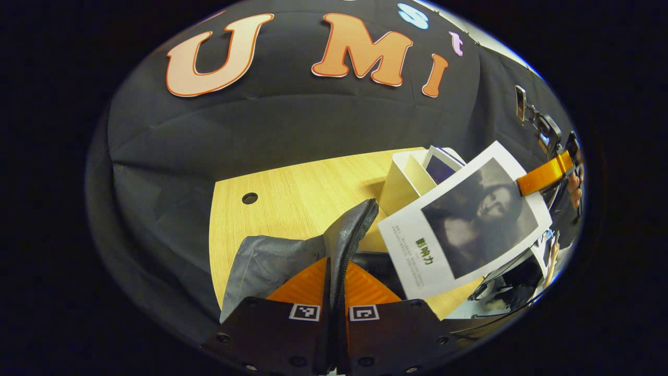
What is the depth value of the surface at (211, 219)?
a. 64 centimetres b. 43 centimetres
b.
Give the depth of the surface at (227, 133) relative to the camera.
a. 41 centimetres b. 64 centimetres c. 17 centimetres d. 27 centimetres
a.
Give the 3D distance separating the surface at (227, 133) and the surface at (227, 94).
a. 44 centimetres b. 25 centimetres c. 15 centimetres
c.
